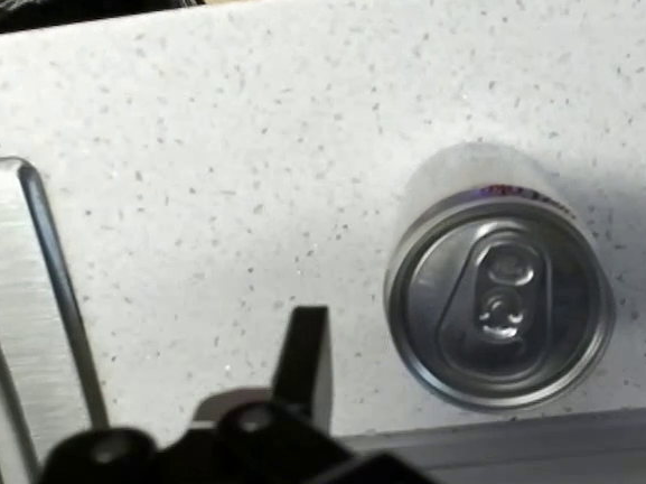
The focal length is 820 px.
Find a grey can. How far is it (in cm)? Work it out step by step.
Pixel: (496, 282)
Endpoints: (388, 319), (589, 237)
Size in the image = √((589 − 388)² + (319 − 237)²) = 217 px
Real size ≈ 5.2 cm
Depth = focal length × real size / size in the image = 820 × 5.2 / 217 = 19.6 cm
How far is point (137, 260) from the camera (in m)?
0.30
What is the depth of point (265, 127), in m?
0.29
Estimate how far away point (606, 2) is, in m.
0.27
